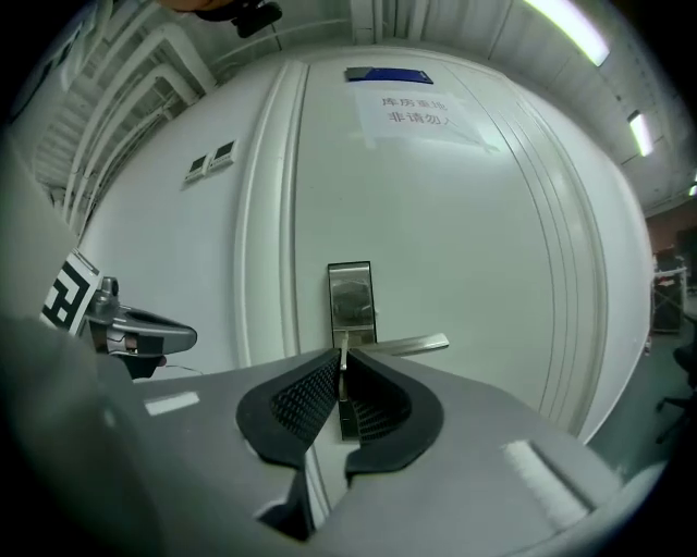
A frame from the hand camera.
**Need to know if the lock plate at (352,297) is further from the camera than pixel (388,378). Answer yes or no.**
Yes.

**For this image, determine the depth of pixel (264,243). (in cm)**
Around 26.9 centimeters.

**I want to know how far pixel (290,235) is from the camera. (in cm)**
Around 27.6 centimeters.

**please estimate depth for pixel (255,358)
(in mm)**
Around 241 millimeters.

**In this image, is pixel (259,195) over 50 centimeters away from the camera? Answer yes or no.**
No.

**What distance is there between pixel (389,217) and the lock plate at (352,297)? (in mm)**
Around 147 millimeters.

